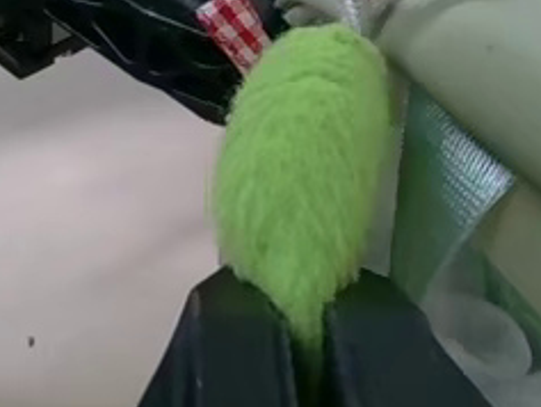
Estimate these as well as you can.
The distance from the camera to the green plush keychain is 0.089 meters.
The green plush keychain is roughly 0.017 meters across.
